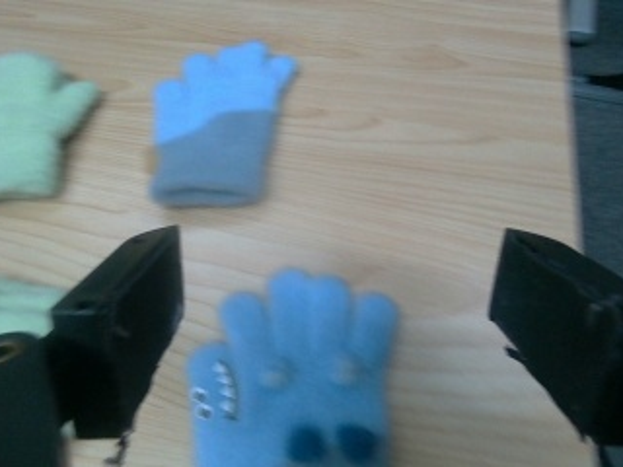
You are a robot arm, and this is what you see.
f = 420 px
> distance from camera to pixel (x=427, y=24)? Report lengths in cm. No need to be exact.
30 centimetres
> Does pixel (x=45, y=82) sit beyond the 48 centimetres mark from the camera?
no
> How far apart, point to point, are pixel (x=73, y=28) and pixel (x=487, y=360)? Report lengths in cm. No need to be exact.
36 centimetres
